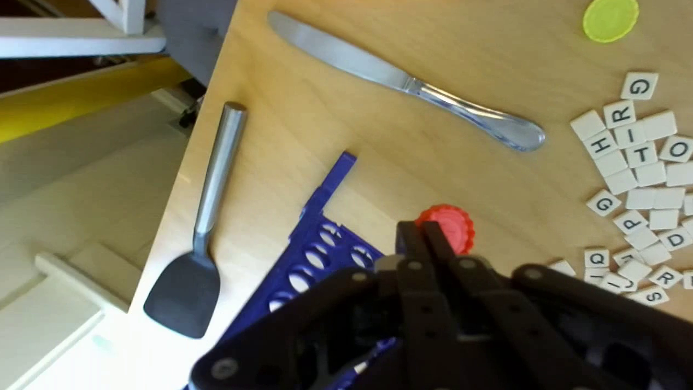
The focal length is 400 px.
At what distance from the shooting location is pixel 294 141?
39.9 cm

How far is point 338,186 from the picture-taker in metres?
0.410

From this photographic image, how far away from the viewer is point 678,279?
35.0 centimetres

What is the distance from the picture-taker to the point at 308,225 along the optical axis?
0.354 meters

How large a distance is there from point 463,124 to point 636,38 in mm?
130

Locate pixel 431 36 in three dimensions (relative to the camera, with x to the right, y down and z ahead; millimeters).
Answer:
(67, -124, 315)

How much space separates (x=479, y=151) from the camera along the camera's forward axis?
349 millimetres

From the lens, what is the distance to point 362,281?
0.118 m

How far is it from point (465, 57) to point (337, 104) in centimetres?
11.7

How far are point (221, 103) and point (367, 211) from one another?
18.4 centimetres

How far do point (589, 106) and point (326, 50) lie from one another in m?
0.213

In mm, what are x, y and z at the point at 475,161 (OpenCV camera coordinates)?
(114, -29, 354)

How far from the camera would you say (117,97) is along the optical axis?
96.7cm

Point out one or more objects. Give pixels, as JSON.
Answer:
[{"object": "red token", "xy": [456, 228]}]

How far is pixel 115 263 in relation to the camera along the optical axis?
820 millimetres

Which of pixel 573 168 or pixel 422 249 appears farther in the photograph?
pixel 573 168

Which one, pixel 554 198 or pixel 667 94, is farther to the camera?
pixel 554 198

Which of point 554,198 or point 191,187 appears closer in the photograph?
point 554,198
